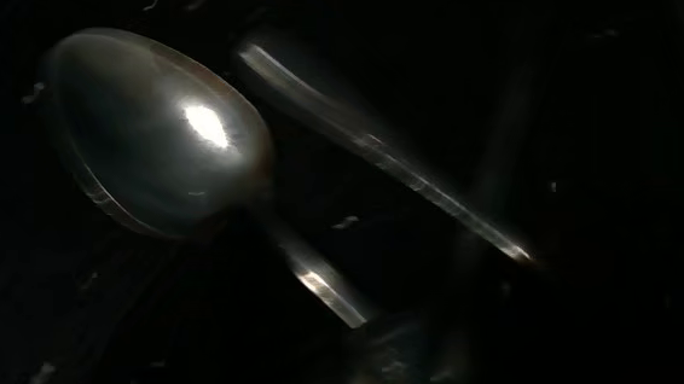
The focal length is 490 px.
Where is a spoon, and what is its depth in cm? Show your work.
Location: (116, 87)
Edge pixels: (183, 238), (250, 104)
Apparent size = sqrt((250 - 183)^2 + (238 - 104)^2) = 150 px
Physical size ≈ 3.3 cm
Depth = focal length * physical size / apparent size = 490 * 3.3 / 150 = 10.8 cm
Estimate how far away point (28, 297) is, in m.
0.112
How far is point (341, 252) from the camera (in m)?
0.102
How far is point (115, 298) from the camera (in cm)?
9.7
